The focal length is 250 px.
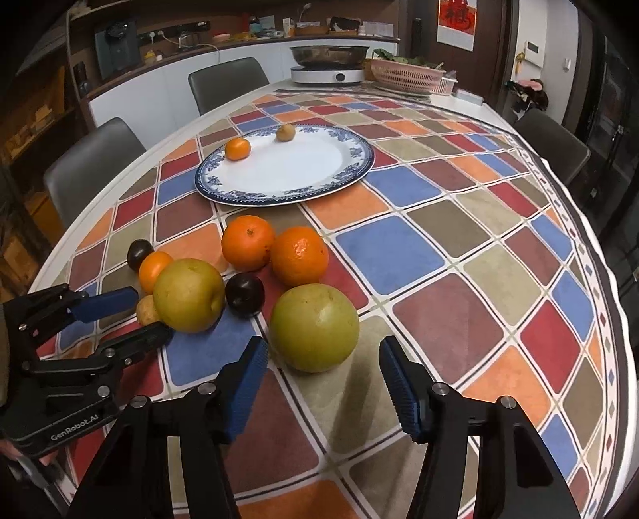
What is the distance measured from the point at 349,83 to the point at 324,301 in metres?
0.778

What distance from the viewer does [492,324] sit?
0.147 m

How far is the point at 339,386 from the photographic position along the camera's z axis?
0.130 meters

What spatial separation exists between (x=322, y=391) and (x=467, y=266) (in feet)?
0.488

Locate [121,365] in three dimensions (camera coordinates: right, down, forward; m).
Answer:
(-0.112, 0.050, 0.095)

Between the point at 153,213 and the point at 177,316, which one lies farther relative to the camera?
the point at 153,213

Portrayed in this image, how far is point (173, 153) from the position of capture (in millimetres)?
344

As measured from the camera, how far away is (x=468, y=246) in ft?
0.630

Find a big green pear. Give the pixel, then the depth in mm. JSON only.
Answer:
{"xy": [314, 328], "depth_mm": 110}

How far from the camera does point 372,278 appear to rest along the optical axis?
0.174 m

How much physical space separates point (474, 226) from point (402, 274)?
10.7 centimetres

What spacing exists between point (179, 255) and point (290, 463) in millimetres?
185

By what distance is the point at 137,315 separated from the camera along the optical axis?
0.443ft

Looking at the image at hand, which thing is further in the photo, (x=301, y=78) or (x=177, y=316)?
(x=301, y=78)

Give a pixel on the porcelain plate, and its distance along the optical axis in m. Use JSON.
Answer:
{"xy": [362, 160], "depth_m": 0.254}

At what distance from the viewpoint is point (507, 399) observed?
0.062 metres

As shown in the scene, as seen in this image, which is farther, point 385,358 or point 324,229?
point 324,229

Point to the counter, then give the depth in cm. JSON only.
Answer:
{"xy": [153, 100], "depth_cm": 65.6}

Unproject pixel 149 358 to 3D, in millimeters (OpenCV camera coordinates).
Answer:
(-124, 60, 137)

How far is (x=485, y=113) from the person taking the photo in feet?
1.815
